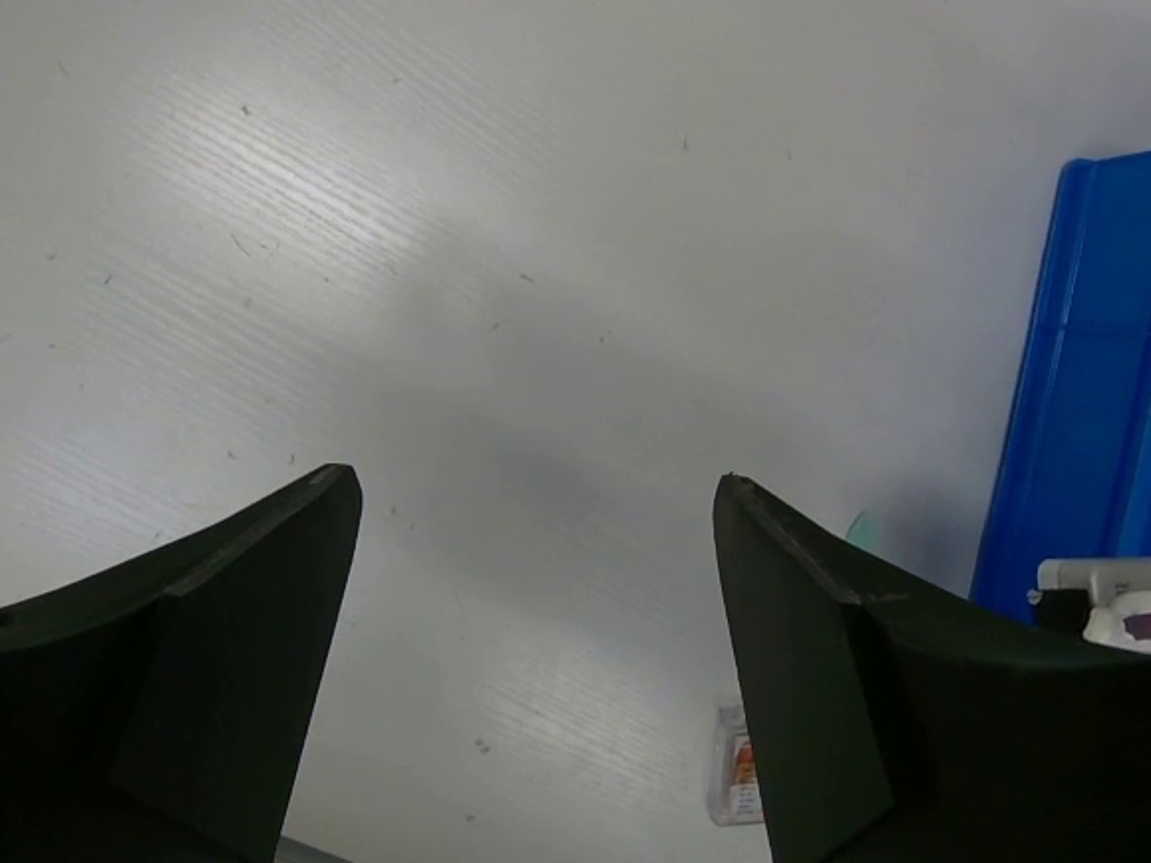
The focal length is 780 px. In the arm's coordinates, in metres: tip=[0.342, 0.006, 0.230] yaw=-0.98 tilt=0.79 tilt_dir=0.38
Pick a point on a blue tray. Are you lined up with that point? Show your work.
Blue tray: pixel (1086, 490)
Going straight down, the gripper lands at: (455, 380)
Gap right in the picture ≈ 0.296 m
Gap up in the picture ≈ -0.053 m
Picture right, in the arm's axes = (cos(yaw), sin(yaw)) = (cos(-0.98), sin(-0.98)) = (0.557, -0.830)
Picture up, in the arm's axes = (-sin(yaw), cos(yaw)) = (0.830, 0.557)
Move = gap right * picture right + gap up * picture up = 0.296 * (0.557, -0.830) + (-0.053) * (0.830, 0.557) = (0.121, -0.275) m
Goal = tip + move = (0.342, 0.006) + (0.121, -0.275) = (0.463, -0.269) m
Length of the move = sqrt(0.121^2 + (-0.275)^2) = 0.300 m
Lined up (within 0.02 m)? 0.300 >= 0.02, so no
